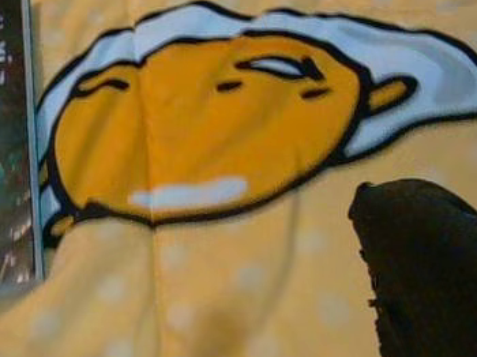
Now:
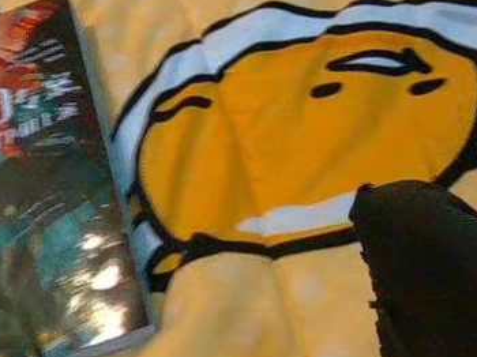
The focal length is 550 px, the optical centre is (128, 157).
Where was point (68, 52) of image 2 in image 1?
[9, 24]
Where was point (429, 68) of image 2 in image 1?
[321, 77]
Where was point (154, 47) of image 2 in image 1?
[90, 29]
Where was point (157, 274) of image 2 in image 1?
[51, 233]
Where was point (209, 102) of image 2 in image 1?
[126, 85]
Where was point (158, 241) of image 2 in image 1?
[57, 204]
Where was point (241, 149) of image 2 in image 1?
[146, 130]
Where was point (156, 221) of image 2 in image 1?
[59, 186]
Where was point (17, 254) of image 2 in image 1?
out of view
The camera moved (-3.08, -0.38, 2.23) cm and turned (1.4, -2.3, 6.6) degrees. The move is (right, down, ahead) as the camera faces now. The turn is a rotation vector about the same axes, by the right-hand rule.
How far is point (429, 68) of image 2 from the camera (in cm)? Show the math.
Same point in image 1: (321, 77)
Lens distortion: small
With the camera's turn undone = (321, 77) rotated by (-1.4, 2.3, -6.6) degrees = (335, 66)
Disparity in x = 335 - 429 = -94 px
Pixels from centre = 335 - 128 = 207 px
Depth = (focal length · move right - pixels from centre · move ahead) / disparity = (550 · (-3.08) - 207 · 2.23) / (-94) = (-1694 - 461.61) / (-94) = -2155.61 / (-94) = 22.9 cm
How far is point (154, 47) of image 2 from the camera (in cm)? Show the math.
Same point in image 1: (90, 29)
Lens distortion: small
With the camera's turn undone = (90, 29) rotated by (-1.4, 2.3, -6.6) degrees = (99, 47)
Disparity in x = 99 - 154 = -55 px
Pixels from centre = 99 - 128 = -29 px
Depth = (focal length · move right - pixels from centre · move ahead) / disparity = (550 · (-3.08) - (-29) · 2.23) / (-55) = (-1694 - (-64.67)) / (-55) = -1629.33 / (-55) = 29.6 cm
